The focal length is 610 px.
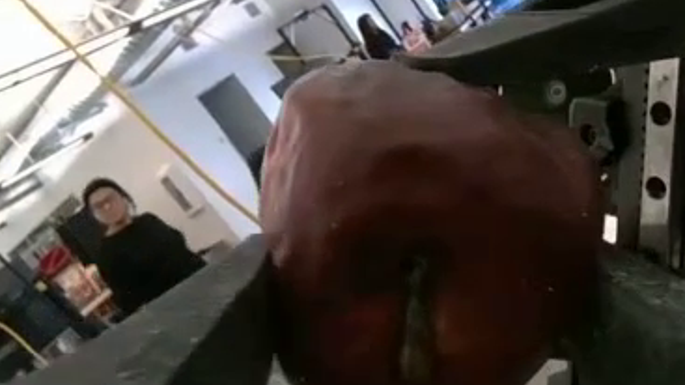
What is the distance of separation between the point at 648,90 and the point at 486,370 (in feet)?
0.354

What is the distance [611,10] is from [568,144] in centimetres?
4.8

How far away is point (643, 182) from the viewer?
0.164 meters

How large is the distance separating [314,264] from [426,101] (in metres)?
0.030

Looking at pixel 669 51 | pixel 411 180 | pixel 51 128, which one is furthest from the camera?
pixel 51 128

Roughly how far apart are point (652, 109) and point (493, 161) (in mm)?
100

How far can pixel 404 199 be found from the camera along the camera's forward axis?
85 mm

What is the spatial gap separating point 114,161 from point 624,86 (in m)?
5.689

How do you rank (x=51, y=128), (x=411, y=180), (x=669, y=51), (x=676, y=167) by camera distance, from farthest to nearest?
(x=51, y=128), (x=676, y=167), (x=669, y=51), (x=411, y=180)

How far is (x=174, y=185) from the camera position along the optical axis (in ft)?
18.242

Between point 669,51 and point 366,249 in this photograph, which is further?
point 669,51

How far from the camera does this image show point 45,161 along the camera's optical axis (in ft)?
16.966

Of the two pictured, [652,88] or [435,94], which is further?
[652,88]

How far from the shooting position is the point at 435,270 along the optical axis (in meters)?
0.087

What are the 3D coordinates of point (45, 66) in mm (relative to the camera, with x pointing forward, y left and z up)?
(4812, 2331, 998)

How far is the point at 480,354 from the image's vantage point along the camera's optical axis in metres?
0.091

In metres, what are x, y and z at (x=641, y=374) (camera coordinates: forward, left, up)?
(0.079, -0.040, -0.024)

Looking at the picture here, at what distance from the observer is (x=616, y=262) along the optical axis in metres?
0.090

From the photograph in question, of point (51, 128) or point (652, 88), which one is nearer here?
point (652, 88)

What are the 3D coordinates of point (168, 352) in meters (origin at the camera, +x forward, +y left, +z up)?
(0.066, 0.018, -0.017)

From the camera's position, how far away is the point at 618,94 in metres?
0.171

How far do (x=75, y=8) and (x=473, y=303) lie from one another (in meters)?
5.161

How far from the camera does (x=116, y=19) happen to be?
4845mm
